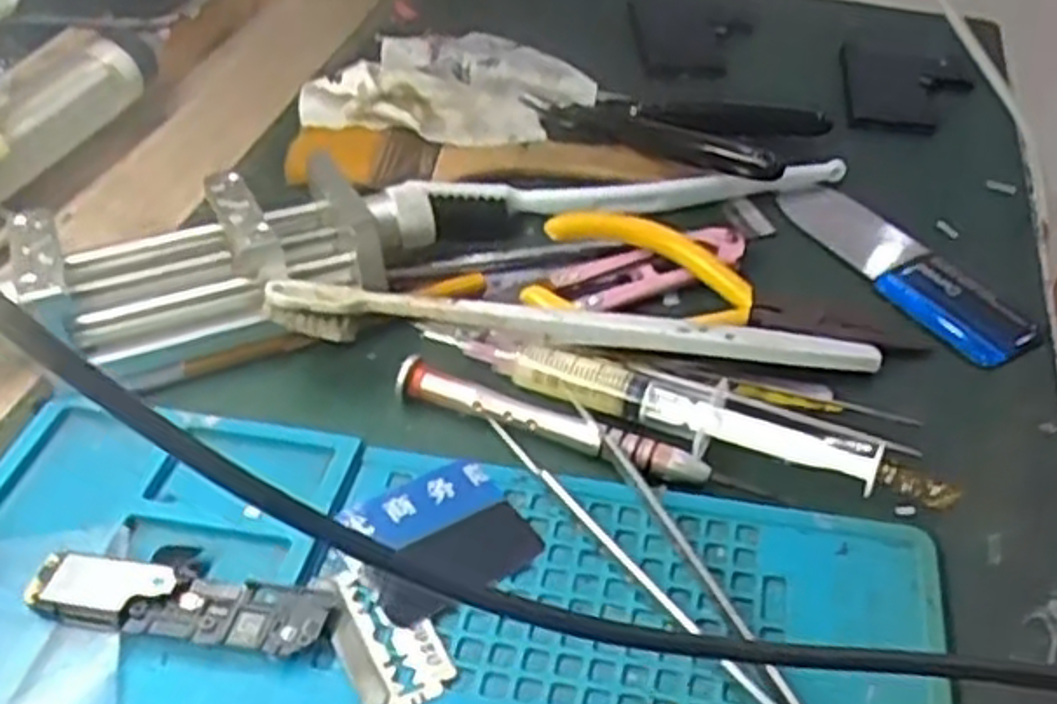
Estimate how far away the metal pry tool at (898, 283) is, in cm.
37.8
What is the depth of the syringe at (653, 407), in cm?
31.0
